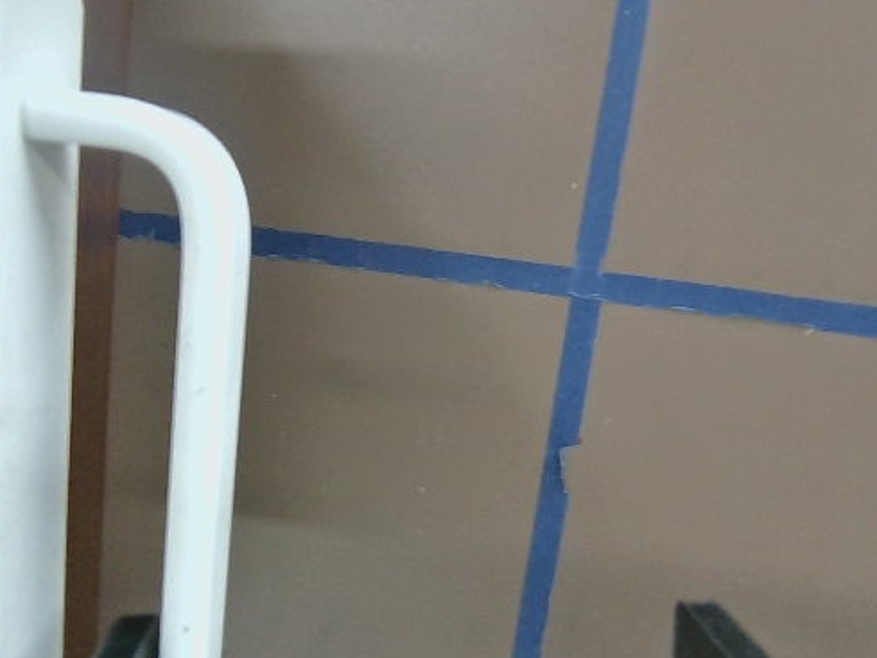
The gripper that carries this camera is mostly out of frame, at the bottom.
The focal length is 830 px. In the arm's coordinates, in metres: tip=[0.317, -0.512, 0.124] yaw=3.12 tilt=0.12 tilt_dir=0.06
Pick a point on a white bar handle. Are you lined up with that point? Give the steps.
White bar handle: pixel (33, 115)
Where the gripper would land: (432, 454)
Offset right in the image ≈ -0.059 m
Offset up in the image ≈ 0.095 m
Image right, in the arm's axes = (cos(yaw), sin(yaw)) = (cos(3.12), sin(3.12)) = (-1.000, 0.022)
Image up, in the arm's axes = (-sin(yaw), cos(yaw)) = (-0.022, -1.000)
Move = offset right * image right + offset up * image up = -0.059 * (-1.000, 0.022) + 0.095 * (-0.022, -1.000) = (0.057, -0.096) m
New position = tip + move = (0.317, -0.512) + (0.057, -0.096) = (0.374, -0.608) m
Length of the move = sqrt(0.057^2 + (-0.096)^2) = 0.112 m
Lined up (within 0.02 m)? 0.112 >= 0.02, so no
